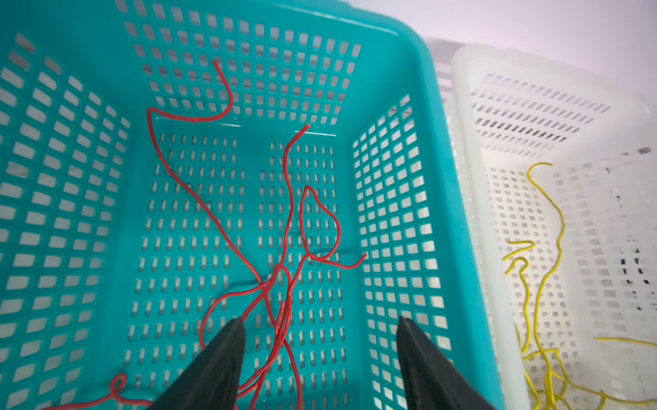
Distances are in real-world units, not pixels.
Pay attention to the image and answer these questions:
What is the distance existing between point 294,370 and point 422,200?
157mm

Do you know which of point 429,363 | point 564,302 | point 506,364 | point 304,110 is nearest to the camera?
point 429,363

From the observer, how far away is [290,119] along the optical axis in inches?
9.07

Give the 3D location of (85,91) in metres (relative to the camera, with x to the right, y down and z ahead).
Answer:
(-0.161, -0.071, 0.157)

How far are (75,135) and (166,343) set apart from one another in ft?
0.485

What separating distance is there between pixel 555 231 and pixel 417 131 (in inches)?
10.67

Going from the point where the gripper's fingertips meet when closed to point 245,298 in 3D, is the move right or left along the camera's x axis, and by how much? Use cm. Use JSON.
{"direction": "left", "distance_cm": 6.4}

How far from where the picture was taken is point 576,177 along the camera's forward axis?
0.927ft

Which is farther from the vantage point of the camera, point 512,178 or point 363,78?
point 512,178

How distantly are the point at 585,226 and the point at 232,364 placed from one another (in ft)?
1.284

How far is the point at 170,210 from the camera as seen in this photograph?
19.6 centimetres

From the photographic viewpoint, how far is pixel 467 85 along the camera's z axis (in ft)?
0.582

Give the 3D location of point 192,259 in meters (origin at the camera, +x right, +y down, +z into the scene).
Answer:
(-0.107, 0.045, 0.191)

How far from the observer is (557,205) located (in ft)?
0.967

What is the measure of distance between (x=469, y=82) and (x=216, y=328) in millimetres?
295

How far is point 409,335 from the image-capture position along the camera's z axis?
9.0 cm

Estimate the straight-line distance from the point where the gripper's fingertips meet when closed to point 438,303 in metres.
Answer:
0.088

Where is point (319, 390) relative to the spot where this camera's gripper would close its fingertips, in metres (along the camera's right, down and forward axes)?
(-0.001, 0.093, 0.094)

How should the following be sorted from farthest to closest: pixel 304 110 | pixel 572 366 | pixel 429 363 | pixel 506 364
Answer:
pixel 572 366
pixel 304 110
pixel 506 364
pixel 429 363

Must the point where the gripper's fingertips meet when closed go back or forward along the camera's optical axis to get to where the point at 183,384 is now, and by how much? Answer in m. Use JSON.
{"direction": "back", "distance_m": 0.032}

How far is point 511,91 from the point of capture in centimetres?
22.4

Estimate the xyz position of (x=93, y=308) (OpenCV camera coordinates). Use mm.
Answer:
(-156, 68, 157)

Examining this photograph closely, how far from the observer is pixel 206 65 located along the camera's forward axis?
18.1cm

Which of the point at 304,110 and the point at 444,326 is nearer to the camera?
the point at 444,326

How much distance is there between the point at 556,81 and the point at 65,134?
394mm

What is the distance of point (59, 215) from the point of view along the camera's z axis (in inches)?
5.45
